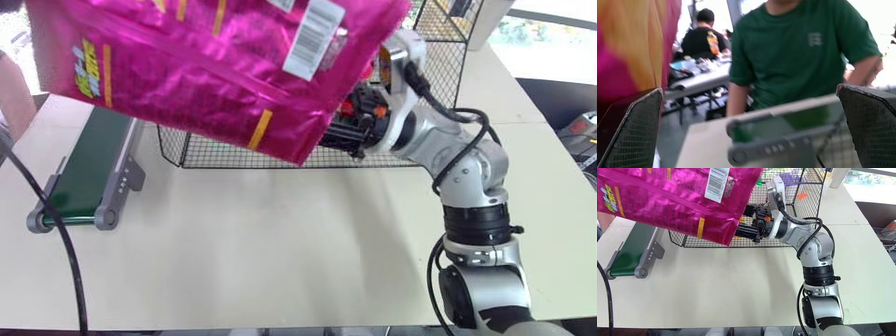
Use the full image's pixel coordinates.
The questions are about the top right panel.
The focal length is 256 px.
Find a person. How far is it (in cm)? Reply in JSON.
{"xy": [802, 51], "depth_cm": 85.2}
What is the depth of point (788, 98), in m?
0.903
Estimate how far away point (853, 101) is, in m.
0.095
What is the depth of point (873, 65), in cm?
81.5
